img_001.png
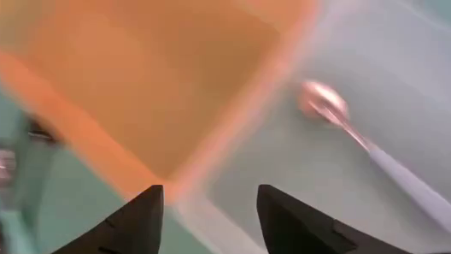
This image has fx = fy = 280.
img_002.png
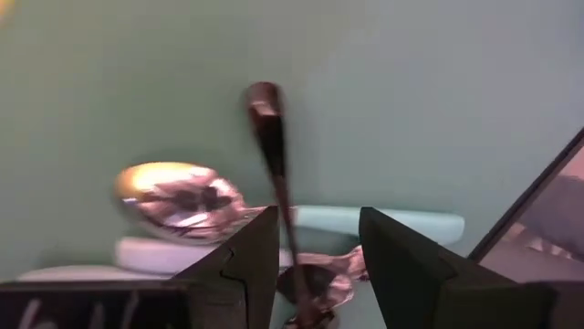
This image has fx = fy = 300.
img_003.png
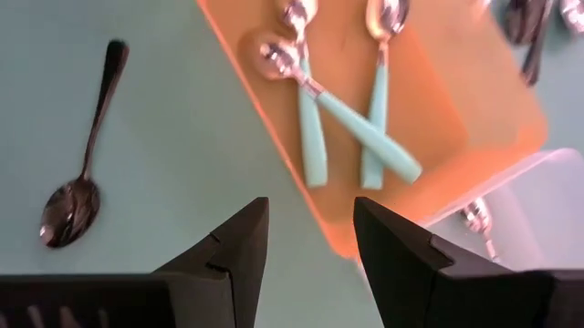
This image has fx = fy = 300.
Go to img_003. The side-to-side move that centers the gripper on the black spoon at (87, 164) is 0.181m to the left.
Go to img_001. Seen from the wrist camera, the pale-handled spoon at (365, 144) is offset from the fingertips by 0.125m to the right.
